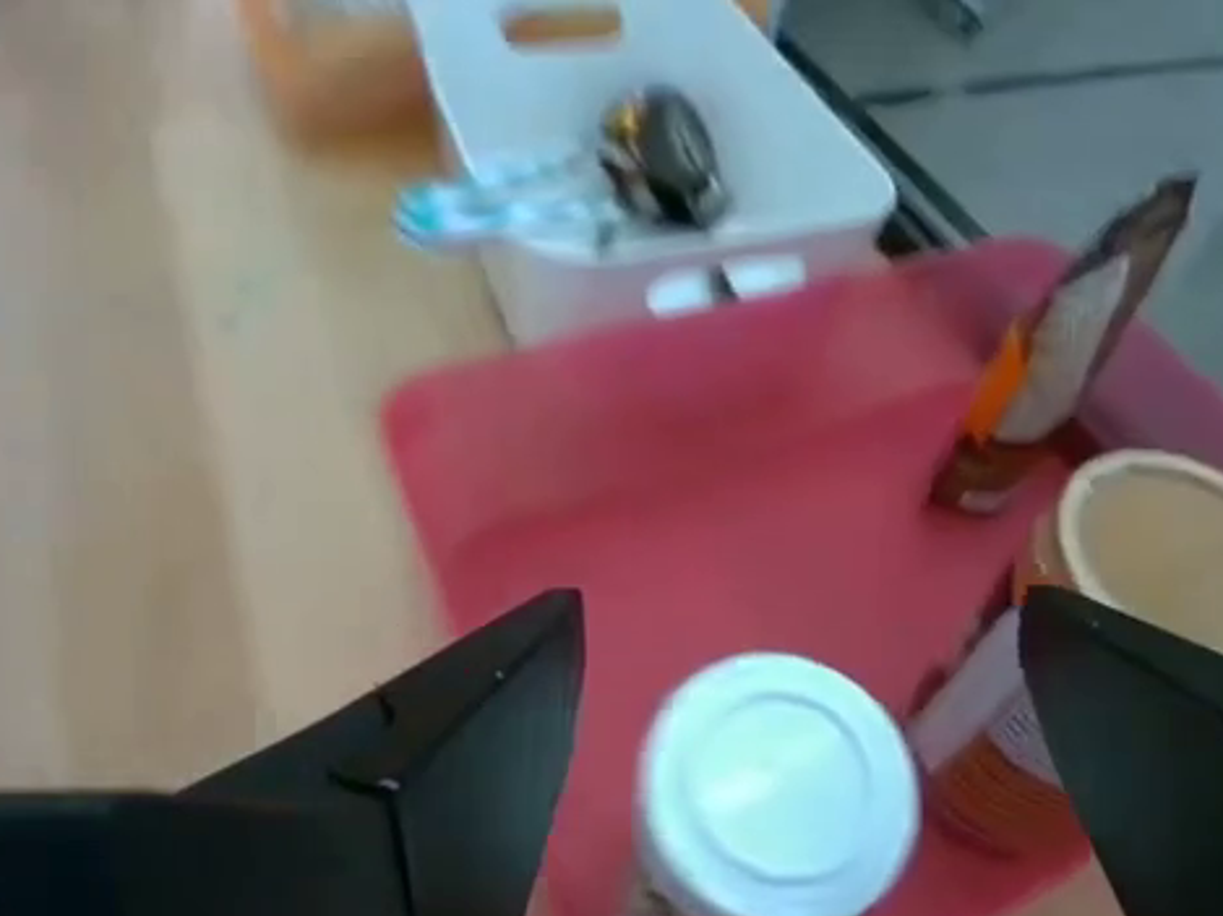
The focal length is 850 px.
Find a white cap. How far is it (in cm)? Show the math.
Position in the image: (775, 768)
Opposite edges: (640, 794), (916, 794)
Apparent span = 916 - 640 = 276 px
Physical span: about 4.4 cm
Depth = focal length * physical span / apparent span = 850 * 4.4 / 276 = 13.6 cm
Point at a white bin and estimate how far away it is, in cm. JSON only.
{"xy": [525, 95], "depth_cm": 39.6}
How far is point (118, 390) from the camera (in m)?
0.297
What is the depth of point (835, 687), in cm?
14.6
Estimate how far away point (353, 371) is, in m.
0.318
